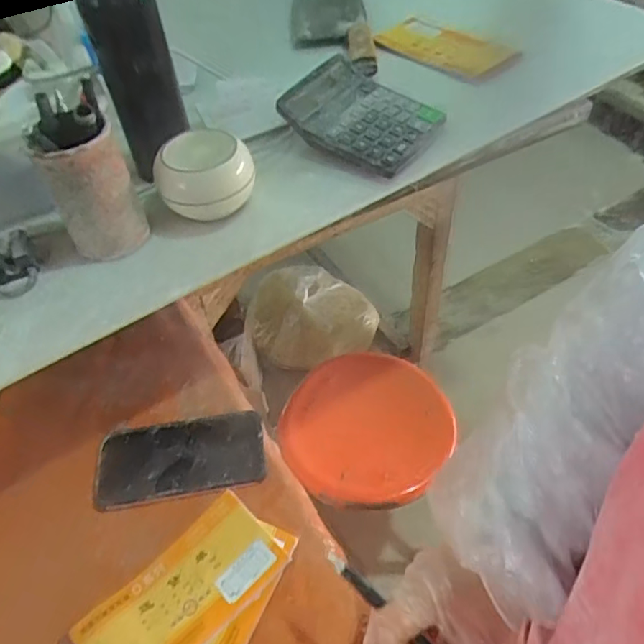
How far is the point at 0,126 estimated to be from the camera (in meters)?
0.490

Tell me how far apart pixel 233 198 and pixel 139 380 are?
9.61 inches

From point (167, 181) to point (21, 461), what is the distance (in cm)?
33.5

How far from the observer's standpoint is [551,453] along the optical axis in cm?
33.2

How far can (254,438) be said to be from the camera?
21.50 inches

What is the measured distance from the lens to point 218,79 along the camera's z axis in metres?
0.682

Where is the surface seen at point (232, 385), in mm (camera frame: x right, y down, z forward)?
(-101, 72, 633)

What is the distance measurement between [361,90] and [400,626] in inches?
21.22

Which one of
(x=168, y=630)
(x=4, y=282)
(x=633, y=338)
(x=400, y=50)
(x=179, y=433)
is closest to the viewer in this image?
(x=633, y=338)

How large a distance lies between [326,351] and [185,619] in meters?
0.960

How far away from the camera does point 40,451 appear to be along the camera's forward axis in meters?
0.592

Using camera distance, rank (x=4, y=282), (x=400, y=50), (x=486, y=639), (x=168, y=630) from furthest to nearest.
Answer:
(x=400, y=50) > (x=4, y=282) > (x=168, y=630) > (x=486, y=639)

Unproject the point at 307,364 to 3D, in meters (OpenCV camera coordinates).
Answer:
(-0.035, 0.104, 1.389)

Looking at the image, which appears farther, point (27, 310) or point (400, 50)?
point (400, 50)

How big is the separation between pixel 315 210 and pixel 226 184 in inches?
3.62

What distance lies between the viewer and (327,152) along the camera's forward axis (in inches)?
23.00

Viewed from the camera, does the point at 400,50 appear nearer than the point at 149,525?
No

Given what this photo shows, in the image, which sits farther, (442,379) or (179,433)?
(442,379)

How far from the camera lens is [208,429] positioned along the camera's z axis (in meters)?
0.564

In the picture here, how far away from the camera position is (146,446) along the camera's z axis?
56.0 cm

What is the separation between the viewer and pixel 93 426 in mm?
607

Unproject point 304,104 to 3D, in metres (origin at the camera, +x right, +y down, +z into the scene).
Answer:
(-0.019, -0.235, 0.604)

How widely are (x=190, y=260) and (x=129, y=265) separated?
5.4 cm
